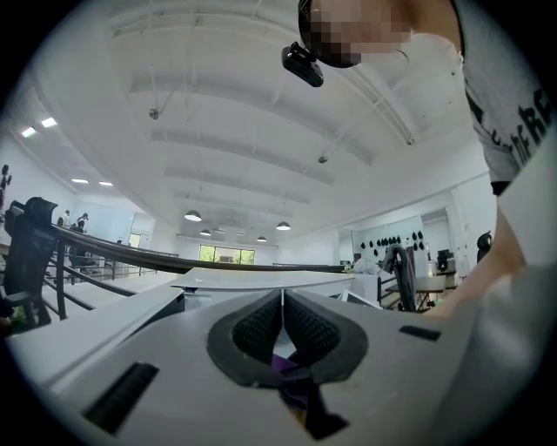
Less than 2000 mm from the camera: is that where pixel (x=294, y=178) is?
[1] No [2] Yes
[1]
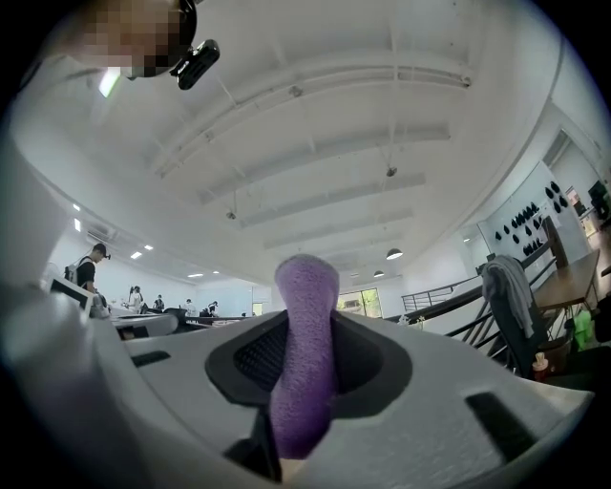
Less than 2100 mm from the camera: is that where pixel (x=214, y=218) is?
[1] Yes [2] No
[2]
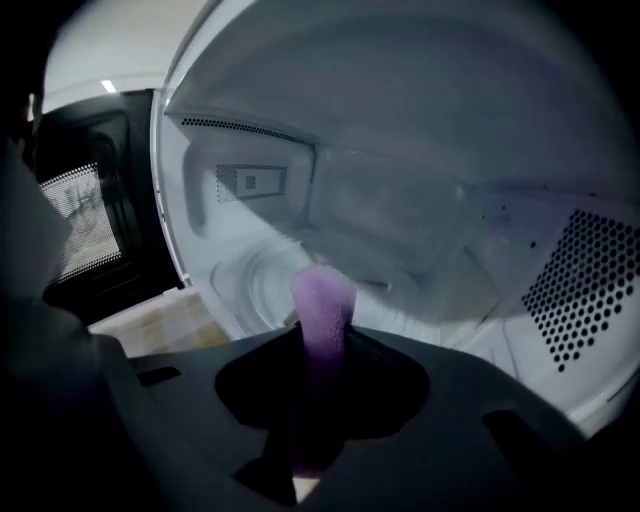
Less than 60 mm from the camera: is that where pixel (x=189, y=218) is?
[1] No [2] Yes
[1]
